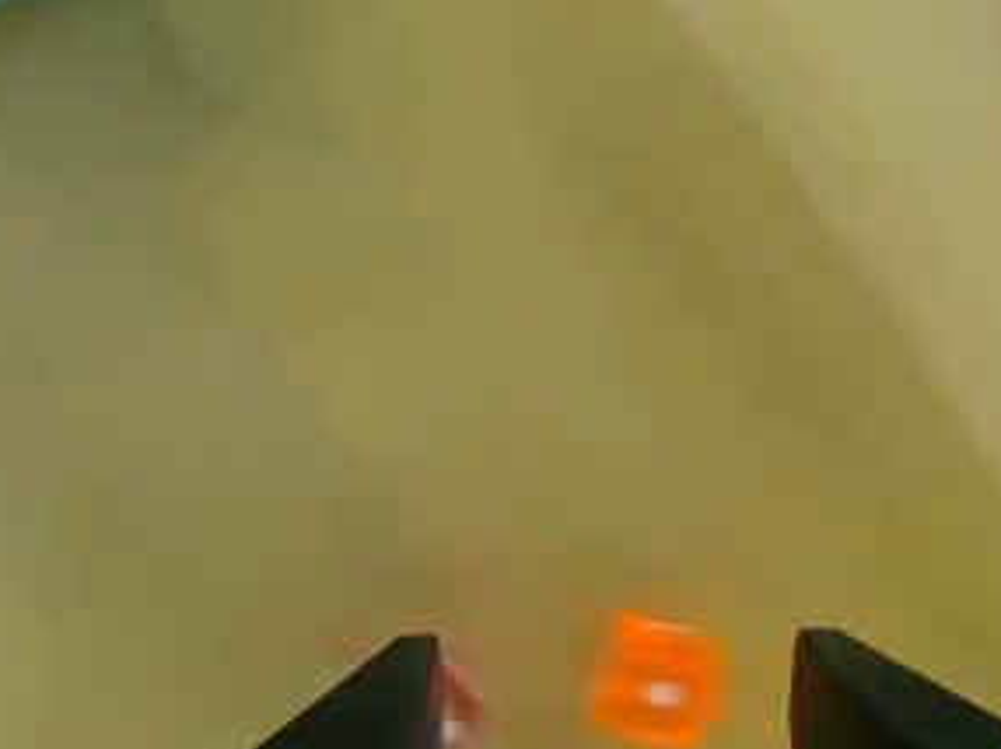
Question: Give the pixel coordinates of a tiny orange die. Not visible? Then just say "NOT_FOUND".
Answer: (645, 684)

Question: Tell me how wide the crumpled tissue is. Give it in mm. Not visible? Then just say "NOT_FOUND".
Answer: NOT_FOUND

